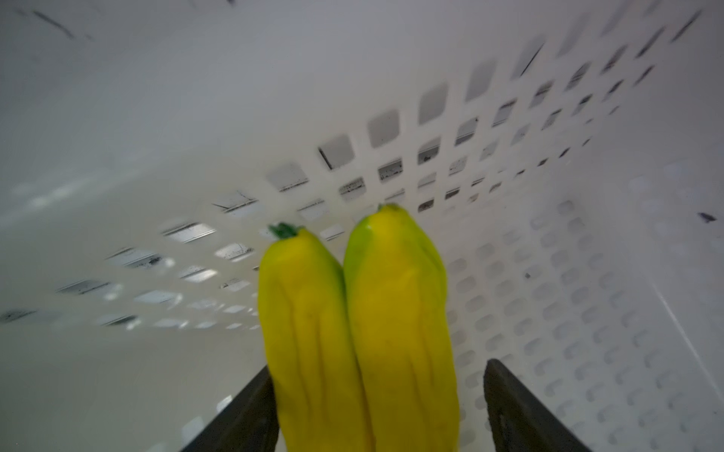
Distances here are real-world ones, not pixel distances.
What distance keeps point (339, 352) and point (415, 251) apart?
35mm

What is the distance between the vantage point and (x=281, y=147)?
0.05 m

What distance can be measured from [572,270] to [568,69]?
0.09m

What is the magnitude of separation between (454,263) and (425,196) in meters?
0.05

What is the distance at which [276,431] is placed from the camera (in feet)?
0.27

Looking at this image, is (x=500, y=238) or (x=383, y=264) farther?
(x=500, y=238)

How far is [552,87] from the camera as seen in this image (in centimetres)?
6.8

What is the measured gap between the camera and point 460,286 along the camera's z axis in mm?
122

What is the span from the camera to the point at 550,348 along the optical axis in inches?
4.61

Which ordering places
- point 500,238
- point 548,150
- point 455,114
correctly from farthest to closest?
point 500,238 → point 548,150 → point 455,114

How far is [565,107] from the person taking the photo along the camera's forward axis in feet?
0.25

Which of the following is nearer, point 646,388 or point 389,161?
point 389,161

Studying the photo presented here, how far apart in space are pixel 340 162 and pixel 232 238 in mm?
36

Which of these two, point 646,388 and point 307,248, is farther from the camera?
point 646,388

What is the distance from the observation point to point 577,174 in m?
0.12

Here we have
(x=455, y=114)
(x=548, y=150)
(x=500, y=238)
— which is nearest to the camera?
(x=455, y=114)

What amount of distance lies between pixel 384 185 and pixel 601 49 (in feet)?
0.21

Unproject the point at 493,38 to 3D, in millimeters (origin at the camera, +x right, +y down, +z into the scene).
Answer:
(23, -35, 50)

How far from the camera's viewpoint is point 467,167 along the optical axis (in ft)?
0.27

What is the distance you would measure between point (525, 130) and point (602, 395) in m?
0.12

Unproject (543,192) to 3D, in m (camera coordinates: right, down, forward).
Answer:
(0.082, -0.016, 0.124)

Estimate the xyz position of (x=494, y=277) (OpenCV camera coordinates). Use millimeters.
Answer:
(57, 23, 121)

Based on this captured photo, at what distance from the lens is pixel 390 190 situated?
2.94 inches
